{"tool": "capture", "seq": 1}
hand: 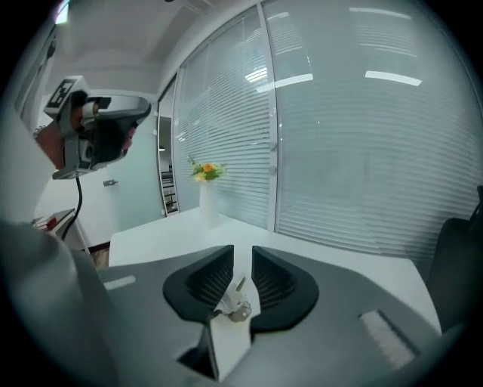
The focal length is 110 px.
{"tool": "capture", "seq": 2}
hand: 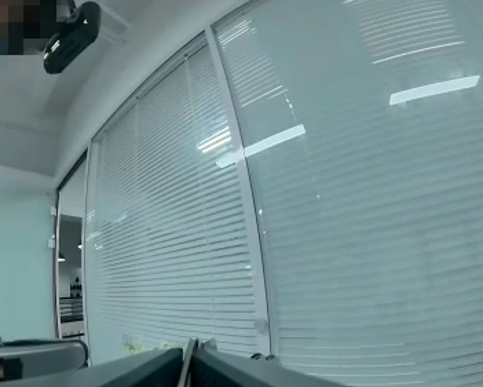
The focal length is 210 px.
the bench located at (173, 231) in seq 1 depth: 19.6 inches
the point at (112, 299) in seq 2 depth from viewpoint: 30.3 inches
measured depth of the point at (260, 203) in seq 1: 21.5 inches
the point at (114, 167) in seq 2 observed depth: 41.3 inches
